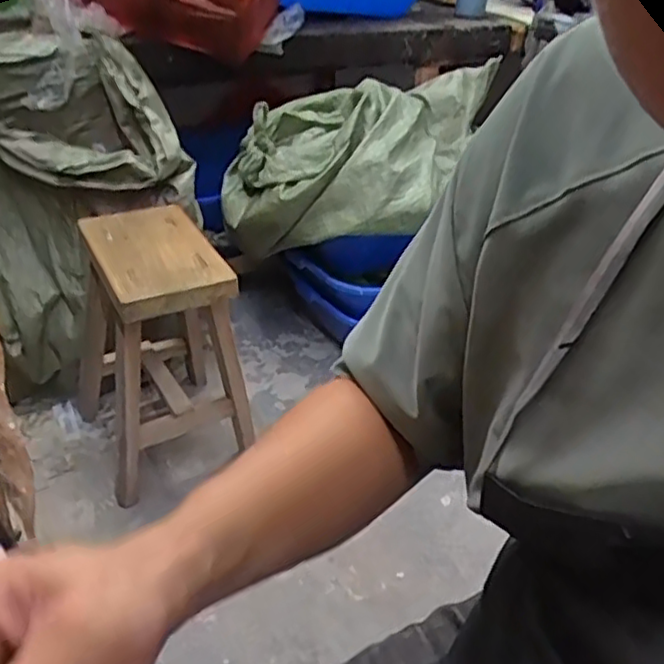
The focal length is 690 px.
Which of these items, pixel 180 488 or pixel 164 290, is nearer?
pixel 164 290

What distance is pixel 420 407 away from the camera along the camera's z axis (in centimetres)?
38.4

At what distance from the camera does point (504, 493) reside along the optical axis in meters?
0.319

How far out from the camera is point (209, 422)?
54.30 inches

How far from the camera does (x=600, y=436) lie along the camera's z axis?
0.910 ft

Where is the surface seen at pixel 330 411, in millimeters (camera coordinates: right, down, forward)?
(-1, 48, 413)

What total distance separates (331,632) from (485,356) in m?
0.892

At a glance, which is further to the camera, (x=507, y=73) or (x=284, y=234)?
(x=507, y=73)

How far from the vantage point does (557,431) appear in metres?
0.296

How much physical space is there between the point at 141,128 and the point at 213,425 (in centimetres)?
61.9

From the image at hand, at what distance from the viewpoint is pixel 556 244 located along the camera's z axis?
28.4 centimetres

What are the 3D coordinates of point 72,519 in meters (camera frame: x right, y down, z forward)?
(-0.479, 0.346, 1.267)

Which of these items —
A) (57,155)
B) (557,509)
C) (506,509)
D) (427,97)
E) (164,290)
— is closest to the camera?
(557,509)

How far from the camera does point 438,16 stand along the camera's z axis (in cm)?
188.6

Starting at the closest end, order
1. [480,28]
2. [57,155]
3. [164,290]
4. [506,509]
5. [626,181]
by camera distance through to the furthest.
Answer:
[626,181] < [506,509] < [164,290] < [57,155] < [480,28]

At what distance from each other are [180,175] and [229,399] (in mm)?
446

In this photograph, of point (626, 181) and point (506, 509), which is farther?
point (506, 509)

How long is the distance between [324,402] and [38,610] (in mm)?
218

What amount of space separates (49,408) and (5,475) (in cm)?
100.0

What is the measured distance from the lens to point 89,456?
54.91 inches

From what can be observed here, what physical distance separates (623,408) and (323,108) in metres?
1.341

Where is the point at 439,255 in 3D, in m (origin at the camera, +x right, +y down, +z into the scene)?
(0.055, -0.039, 0.354)

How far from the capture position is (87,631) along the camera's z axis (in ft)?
0.749
